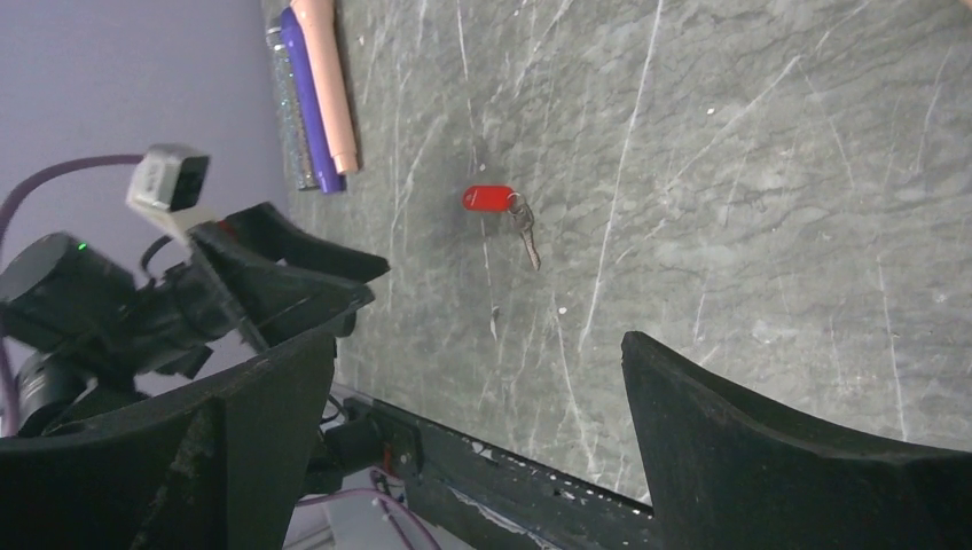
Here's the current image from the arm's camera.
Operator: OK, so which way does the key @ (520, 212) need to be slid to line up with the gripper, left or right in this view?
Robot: left
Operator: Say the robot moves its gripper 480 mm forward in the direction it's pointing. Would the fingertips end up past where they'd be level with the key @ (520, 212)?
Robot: yes
